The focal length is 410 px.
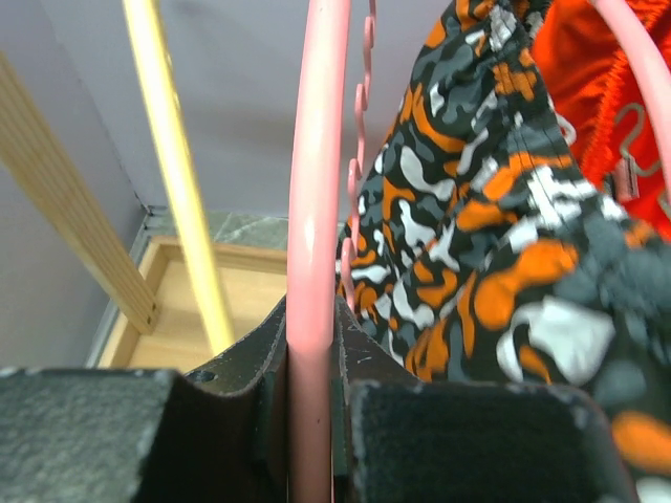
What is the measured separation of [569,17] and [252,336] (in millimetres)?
355

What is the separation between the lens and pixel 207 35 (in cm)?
47.1

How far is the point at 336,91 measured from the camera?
0.342ft

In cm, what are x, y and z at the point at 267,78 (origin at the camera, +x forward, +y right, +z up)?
(51.3, -8.3, 22.1)

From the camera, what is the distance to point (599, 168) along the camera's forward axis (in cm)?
28.9

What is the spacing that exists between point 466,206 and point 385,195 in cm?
15.5

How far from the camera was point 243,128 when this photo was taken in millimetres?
581

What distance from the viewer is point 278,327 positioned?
10.6 cm

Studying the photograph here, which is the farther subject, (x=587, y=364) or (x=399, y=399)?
(x=587, y=364)

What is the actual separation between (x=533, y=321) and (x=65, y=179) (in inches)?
14.98

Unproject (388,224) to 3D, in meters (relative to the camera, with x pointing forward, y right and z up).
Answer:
(0.411, 0.054, 0.029)

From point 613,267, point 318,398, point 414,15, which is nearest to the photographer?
point 318,398

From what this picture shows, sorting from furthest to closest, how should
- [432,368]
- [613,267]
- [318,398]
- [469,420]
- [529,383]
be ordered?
[432,368] → [529,383] → [613,267] → [318,398] → [469,420]

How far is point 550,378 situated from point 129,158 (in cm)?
65.7

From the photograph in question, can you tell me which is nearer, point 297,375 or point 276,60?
point 297,375

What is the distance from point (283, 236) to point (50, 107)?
1.206 feet

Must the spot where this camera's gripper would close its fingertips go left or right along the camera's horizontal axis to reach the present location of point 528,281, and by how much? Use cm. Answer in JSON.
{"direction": "right", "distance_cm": 9.3}

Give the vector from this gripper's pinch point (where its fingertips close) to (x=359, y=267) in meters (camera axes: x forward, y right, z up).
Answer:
(0.332, 0.035, 0.002)

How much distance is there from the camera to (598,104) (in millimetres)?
298

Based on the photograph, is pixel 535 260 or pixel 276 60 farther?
pixel 276 60

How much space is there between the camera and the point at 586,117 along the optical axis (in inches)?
12.08

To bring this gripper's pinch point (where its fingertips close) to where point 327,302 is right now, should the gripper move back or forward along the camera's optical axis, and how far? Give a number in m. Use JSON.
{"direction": "back", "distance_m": 0.051}

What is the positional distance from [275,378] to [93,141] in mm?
616

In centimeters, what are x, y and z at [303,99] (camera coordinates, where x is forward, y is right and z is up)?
(10.4, -0.8, 3.9)

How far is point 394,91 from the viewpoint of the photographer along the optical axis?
516 millimetres

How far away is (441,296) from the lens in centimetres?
30.4

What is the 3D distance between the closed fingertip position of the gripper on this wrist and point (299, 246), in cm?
5.4
